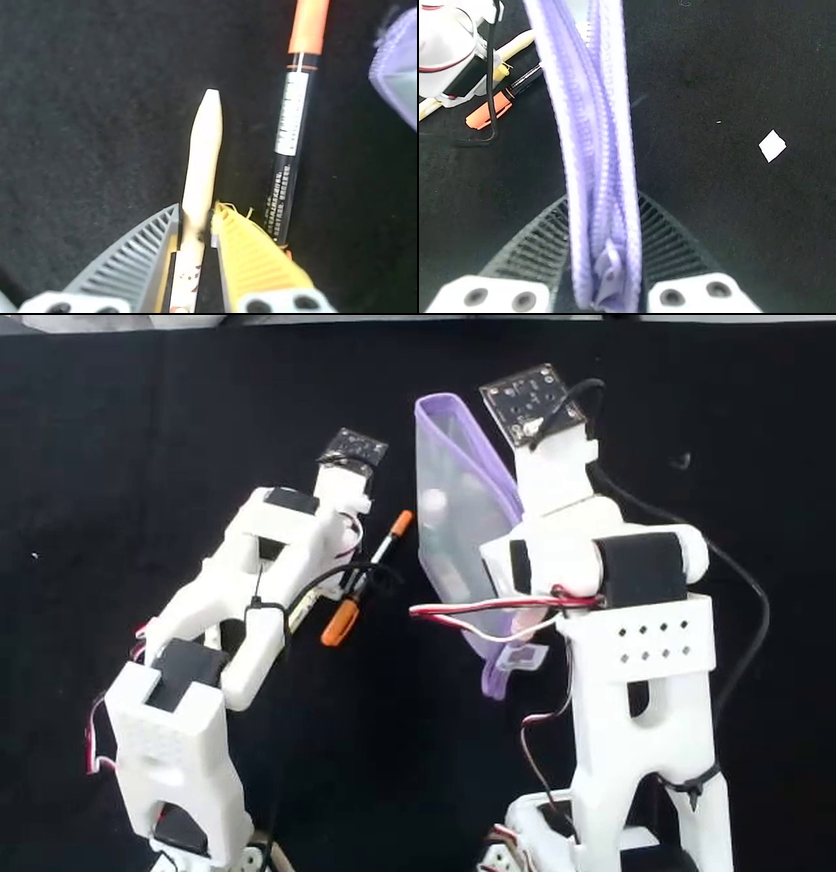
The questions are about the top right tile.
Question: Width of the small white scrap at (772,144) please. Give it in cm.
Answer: Around 2.3 centimetres, I'd say.

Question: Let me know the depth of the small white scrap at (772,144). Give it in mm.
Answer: 275 millimetres or so.

